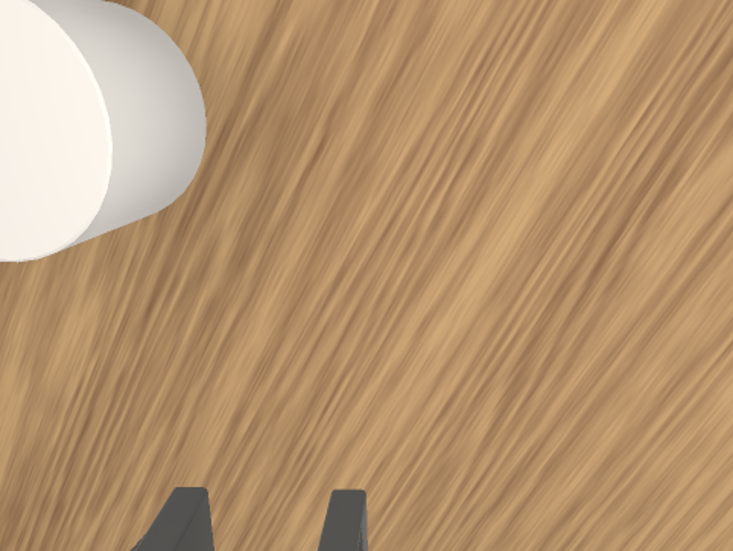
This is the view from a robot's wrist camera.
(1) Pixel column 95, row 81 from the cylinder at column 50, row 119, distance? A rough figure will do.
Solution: 1cm.
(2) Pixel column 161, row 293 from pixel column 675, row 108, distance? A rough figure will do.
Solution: 13cm.
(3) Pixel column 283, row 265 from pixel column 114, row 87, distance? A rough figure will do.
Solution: 6cm.
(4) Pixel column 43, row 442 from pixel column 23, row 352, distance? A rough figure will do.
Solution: 3cm.
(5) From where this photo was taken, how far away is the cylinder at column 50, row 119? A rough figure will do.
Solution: 12cm.
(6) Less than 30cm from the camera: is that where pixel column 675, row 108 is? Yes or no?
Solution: Yes.
